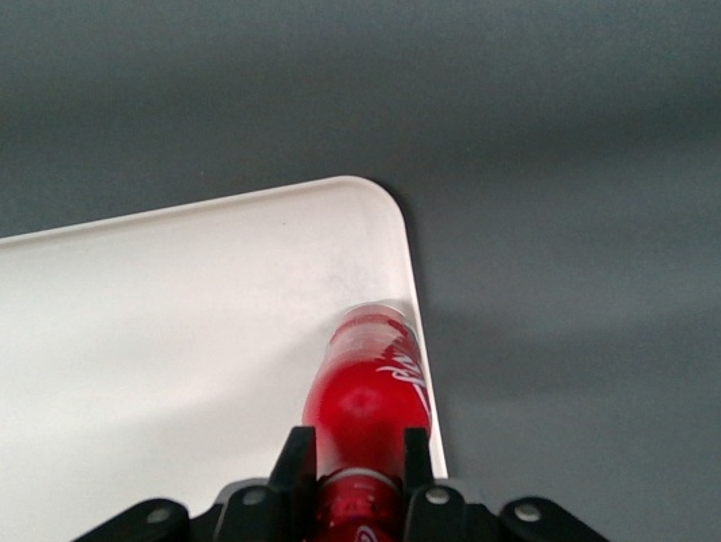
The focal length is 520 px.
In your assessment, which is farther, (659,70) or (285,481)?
(659,70)

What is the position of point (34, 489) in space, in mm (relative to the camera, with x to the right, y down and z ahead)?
(-211, 142, 342)

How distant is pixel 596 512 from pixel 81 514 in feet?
1.102

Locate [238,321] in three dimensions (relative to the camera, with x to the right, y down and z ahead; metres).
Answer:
(-0.075, 0.031, 0.325)

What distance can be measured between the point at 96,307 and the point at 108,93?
0.130m

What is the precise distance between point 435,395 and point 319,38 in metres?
0.228

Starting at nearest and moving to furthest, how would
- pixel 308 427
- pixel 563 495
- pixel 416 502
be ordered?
pixel 416 502 → pixel 308 427 → pixel 563 495

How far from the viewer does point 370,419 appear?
0.173 metres

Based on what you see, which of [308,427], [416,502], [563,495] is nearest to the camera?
[416,502]

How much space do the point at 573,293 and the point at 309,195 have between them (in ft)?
0.566

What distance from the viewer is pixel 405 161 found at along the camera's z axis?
313 millimetres

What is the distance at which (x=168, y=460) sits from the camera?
0.336 m

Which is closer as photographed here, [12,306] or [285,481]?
[285,481]

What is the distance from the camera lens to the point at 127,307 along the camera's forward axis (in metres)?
0.328

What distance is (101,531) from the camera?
10.0 centimetres

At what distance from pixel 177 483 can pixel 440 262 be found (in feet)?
0.722

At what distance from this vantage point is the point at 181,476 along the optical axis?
33.7 cm

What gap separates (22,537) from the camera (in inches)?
13.60

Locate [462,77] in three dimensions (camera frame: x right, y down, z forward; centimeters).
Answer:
(6.1, -11.4, 30.6)

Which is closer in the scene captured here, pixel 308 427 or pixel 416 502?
pixel 416 502

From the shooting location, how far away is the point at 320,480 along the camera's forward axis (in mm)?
143

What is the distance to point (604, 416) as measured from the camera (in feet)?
1.059

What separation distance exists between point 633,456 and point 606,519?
46mm
